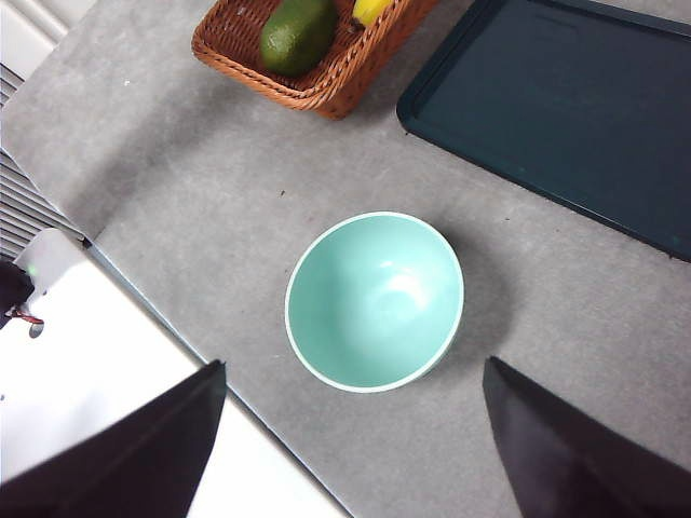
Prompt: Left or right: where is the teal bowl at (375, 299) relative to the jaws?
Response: right

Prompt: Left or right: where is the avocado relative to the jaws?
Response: left

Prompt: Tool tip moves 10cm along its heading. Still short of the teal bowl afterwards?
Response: yep

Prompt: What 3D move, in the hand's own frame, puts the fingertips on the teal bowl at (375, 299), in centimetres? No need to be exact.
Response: right: 2cm, down: 9cm and forward: 23cm

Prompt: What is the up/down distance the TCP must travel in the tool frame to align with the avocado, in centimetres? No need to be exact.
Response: up: 10cm

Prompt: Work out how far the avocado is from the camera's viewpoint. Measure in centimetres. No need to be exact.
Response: 44cm

